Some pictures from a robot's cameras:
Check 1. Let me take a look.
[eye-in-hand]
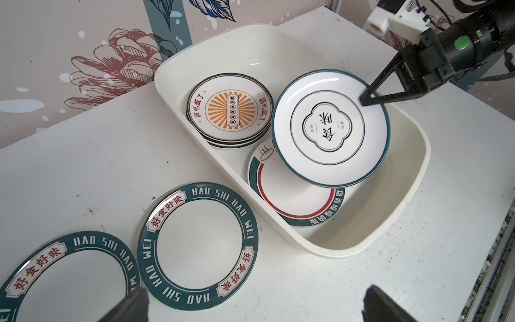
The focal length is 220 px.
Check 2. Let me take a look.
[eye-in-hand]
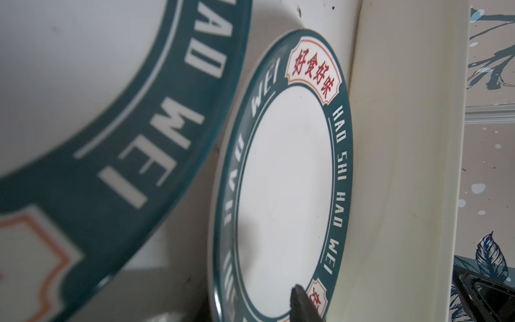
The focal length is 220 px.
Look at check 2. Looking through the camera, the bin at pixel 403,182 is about 18.7cm away.
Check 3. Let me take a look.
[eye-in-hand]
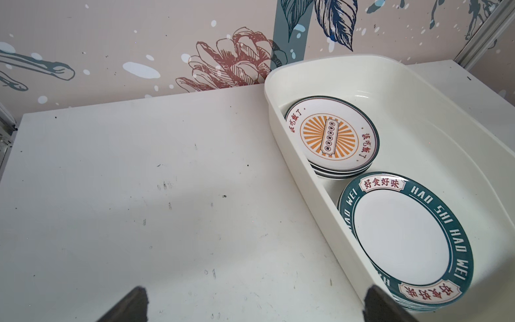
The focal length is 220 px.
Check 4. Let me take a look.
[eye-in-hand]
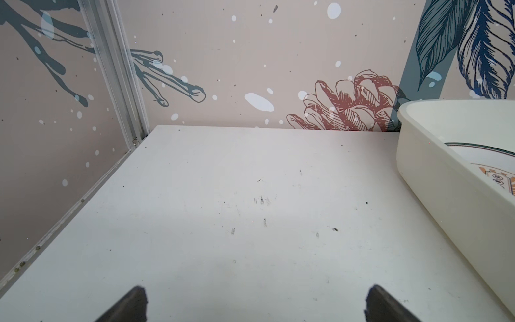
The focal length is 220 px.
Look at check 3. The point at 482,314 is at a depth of 29.3cm.
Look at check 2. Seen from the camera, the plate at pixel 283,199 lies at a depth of 12.7cm.
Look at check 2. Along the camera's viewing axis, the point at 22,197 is 3.9cm out.
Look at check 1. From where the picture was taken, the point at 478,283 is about 36.2cm away.
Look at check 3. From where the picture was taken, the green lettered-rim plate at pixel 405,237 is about 33.5cm away.
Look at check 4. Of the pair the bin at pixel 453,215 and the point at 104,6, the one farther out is the point at 104,6.
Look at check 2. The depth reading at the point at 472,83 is 63.4cm.
